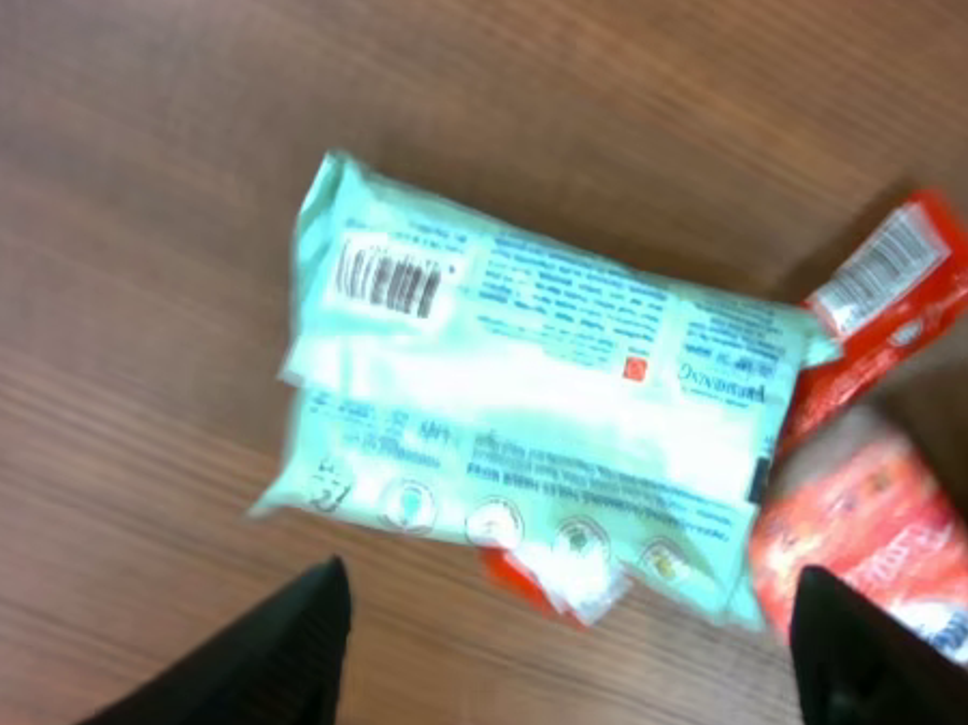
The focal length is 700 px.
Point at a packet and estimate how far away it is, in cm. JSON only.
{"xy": [532, 388], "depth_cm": 15.2}
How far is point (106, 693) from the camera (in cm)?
21.3
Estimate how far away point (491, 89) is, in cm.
16.7
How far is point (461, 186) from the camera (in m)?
0.173
